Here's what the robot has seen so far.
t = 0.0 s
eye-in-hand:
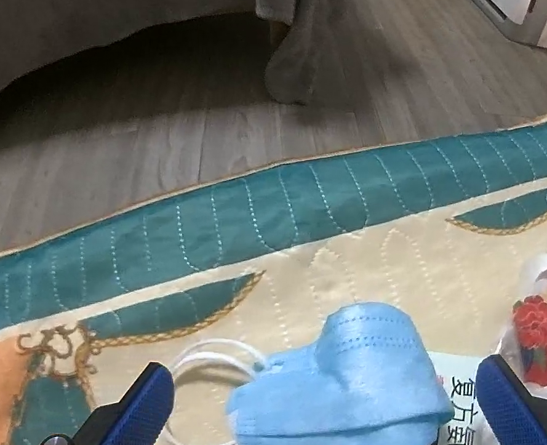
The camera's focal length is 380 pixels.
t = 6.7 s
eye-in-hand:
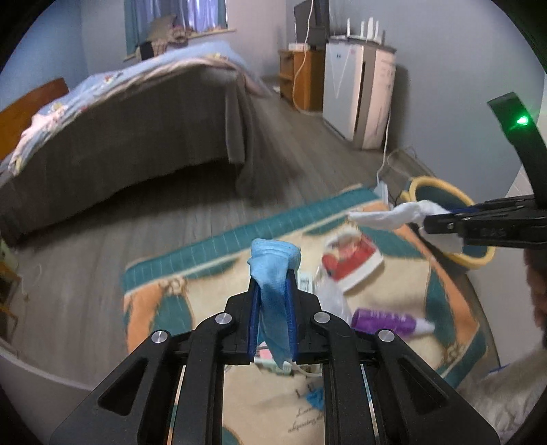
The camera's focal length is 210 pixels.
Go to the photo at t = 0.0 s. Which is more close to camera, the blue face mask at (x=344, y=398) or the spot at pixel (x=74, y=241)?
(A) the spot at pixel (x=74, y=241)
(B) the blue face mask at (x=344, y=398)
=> (B)
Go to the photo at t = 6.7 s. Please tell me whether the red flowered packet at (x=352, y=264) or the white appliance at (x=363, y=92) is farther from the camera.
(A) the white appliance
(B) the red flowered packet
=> (A)
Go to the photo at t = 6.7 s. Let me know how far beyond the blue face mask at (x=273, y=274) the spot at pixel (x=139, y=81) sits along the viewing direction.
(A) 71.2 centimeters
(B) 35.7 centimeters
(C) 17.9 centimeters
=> (B)
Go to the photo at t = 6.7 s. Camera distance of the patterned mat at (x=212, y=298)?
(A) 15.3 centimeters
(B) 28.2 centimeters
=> (B)
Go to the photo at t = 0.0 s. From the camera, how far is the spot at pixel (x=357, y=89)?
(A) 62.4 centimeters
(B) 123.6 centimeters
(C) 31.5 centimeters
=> (A)
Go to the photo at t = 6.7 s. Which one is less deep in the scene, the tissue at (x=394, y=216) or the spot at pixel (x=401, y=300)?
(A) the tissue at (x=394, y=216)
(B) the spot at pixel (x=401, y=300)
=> (A)
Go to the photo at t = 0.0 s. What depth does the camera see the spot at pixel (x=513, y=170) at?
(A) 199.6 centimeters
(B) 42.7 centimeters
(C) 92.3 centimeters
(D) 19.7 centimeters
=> (D)
